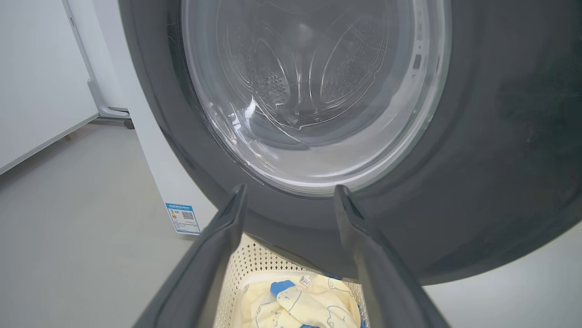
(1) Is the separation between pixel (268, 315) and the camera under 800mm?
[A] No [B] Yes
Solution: [B]
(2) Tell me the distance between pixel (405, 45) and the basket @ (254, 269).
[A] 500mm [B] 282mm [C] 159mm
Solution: [A]
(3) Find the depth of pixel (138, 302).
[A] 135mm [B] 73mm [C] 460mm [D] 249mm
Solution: [C]
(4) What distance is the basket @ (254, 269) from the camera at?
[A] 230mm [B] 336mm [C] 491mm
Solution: [C]
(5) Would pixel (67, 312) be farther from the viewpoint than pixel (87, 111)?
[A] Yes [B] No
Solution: [B]
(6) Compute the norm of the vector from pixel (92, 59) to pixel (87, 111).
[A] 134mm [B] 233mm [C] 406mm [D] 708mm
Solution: [B]
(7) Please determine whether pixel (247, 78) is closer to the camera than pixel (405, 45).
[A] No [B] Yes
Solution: [A]
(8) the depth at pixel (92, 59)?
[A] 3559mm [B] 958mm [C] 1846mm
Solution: [B]
